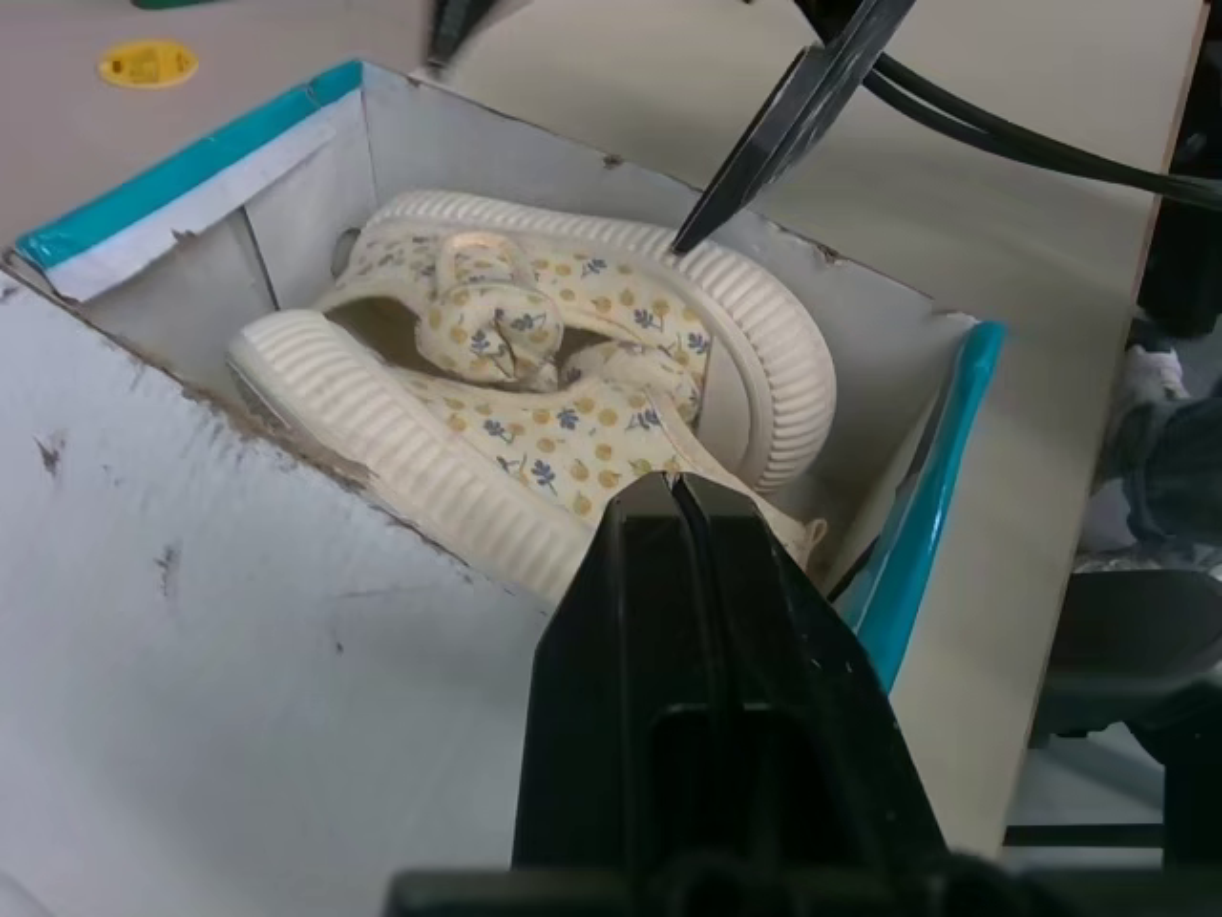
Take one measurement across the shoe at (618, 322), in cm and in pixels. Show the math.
Physical size ≈ 14.7 cm
Endpoints: (365, 227), (833, 404)
Size in pixels = √((833 - 365)² + (404 - 227)²) = 500 px
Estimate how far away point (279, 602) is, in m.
0.141
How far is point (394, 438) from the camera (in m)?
0.167
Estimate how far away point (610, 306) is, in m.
0.207
